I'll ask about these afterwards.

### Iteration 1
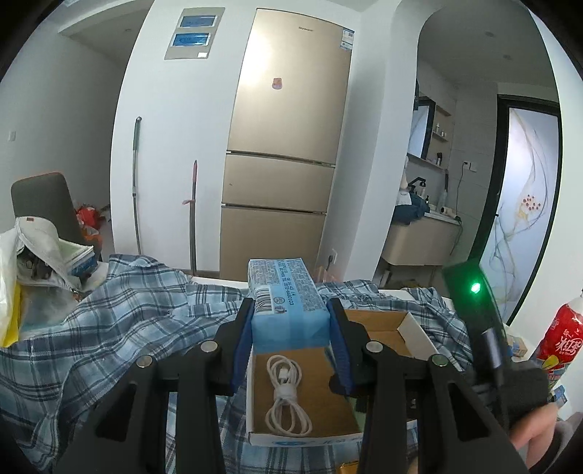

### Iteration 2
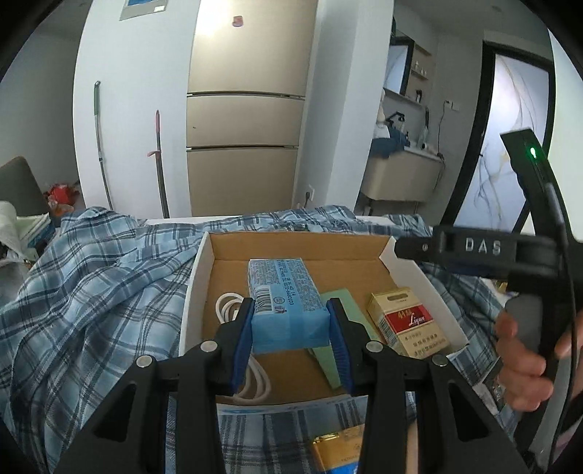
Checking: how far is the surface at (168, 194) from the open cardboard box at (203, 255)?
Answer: 1446 millimetres
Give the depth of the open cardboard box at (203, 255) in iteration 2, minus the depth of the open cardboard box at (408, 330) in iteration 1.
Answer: -88 millimetres
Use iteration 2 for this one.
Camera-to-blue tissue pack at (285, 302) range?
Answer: 117 millimetres
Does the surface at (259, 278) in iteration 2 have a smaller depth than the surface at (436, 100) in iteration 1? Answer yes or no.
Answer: yes
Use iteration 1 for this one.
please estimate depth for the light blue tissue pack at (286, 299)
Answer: 119 millimetres
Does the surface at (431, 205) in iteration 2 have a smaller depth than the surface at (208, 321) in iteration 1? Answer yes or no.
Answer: no
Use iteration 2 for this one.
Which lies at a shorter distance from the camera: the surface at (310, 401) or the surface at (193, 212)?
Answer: the surface at (310, 401)
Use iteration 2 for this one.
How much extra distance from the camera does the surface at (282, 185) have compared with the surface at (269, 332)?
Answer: 992 millimetres
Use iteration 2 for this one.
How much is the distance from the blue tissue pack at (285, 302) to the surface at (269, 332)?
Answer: 19 millimetres
